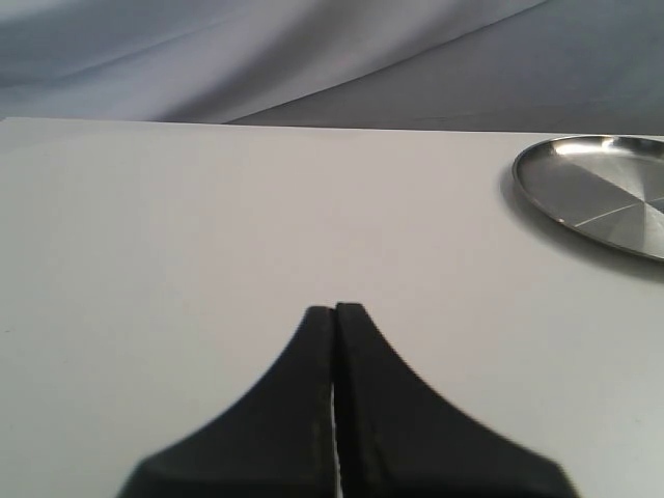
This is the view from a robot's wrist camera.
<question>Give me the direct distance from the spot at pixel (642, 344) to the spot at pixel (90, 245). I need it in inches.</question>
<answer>Just about 16.8 inches.</answer>
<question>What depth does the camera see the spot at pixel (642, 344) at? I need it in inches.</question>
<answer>13.5 inches from the camera.</answer>
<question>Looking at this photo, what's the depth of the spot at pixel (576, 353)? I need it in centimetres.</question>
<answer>I'd say 33.6 centimetres.</answer>
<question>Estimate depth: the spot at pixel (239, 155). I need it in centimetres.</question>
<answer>Depth: 59.1 centimetres.</answer>
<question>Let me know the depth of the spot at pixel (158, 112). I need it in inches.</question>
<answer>That's 36.8 inches.</answer>
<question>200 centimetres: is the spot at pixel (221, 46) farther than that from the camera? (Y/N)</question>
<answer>N.</answer>
